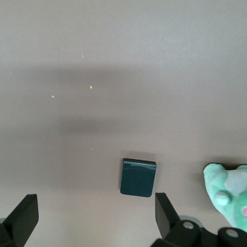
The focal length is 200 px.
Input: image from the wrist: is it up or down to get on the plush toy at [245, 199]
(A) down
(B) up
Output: (A) down
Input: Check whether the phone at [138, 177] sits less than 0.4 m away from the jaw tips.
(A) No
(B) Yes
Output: (B) Yes
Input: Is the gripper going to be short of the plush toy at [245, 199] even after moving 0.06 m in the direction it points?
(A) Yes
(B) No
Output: (A) Yes
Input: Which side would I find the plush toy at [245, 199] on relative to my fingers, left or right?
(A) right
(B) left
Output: (A) right
